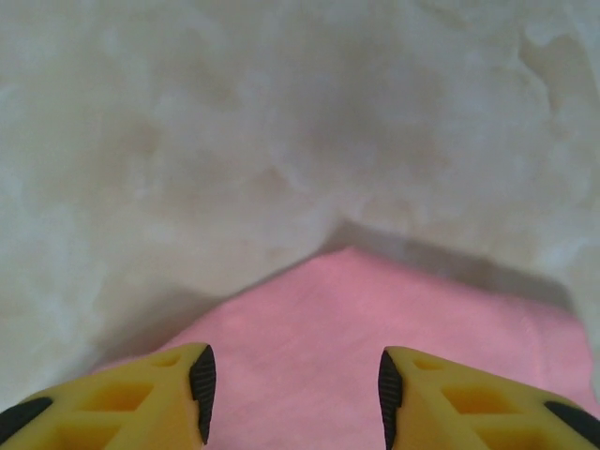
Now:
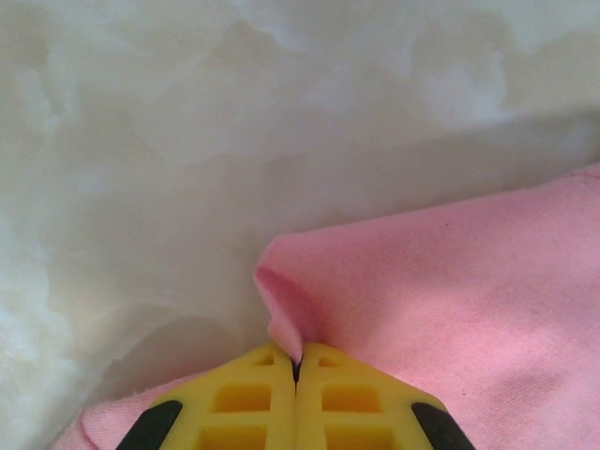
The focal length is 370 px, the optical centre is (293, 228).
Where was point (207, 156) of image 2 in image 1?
[234, 237]
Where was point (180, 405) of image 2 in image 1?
on the gripper
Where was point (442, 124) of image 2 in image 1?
[372, 252]
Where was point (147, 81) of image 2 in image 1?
[212, 185]
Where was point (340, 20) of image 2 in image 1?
[329, 183]
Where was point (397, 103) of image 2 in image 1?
[350, 235]
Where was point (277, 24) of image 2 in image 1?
[295, 176]
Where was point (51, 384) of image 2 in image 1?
[73, 364]
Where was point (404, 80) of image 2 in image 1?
[356, 223]
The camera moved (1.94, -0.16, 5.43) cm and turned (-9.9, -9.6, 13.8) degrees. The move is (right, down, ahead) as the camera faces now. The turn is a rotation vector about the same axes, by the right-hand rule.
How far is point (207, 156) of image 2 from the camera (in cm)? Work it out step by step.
In image 1: (234, 237)
Lens distortion: small
Corrected for the turn = (234, 237) rotated by (9.9, 9.6, -13.8) degrees = (292, 180)
Parallax in x = 292 - 207 = 85 px
Pixels from centre = 292 - 293 = -1 px
Depth = (focal length * move right - pixels from centre * move ahead) / parallax = (370 * 1.94 - (-1) * 5.43) / 85 = (717.8 - (-5.43)) / 85 = 723.23 / 85 = 8.5 cm
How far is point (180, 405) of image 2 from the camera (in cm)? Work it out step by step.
In image 1: it moves with the camera, so can't triangulate
Depth by eye ~ 6.3 cm
